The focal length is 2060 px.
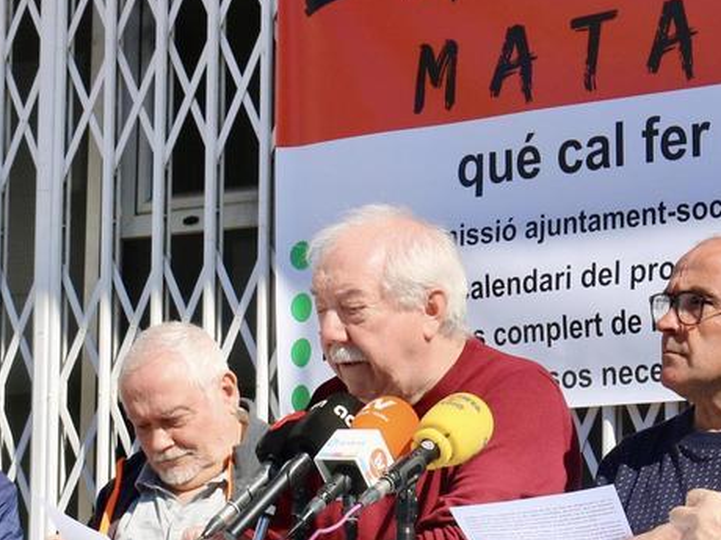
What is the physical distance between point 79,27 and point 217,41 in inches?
21.5

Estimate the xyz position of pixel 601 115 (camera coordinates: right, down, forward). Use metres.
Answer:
(0.51, -0.33, 4.39)

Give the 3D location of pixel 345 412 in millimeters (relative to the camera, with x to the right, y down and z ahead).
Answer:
(-20, 189, 2737)

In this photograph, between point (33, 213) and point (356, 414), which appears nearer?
point (356, 414)

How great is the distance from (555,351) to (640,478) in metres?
1.16

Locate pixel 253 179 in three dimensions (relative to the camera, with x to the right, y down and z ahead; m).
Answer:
(-0.26, -0.22, 5.07)

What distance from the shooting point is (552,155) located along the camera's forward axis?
4444 mm

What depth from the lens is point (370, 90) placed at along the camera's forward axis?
4730 mm

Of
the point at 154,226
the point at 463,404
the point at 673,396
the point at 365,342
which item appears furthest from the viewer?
the point at 154,226

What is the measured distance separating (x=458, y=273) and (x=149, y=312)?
184cm

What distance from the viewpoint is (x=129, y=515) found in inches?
149

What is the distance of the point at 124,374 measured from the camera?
3.82 meters

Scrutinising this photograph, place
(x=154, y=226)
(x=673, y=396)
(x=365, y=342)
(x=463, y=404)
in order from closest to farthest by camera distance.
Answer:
(x=463, y=404), (x=365, y=342), (x=673, y=396), (x=154, y=226)

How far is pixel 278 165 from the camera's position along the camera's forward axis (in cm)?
483

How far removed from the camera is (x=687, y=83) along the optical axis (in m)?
4.29

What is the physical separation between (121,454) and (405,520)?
99.4 inches

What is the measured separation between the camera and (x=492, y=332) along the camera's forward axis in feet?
14.7

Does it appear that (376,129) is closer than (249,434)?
No

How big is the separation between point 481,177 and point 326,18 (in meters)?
0.59

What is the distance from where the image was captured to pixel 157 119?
203 inches

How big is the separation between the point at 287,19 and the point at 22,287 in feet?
3.62

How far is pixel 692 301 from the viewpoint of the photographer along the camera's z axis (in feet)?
10.6

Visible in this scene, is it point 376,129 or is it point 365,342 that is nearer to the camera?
point 365,342
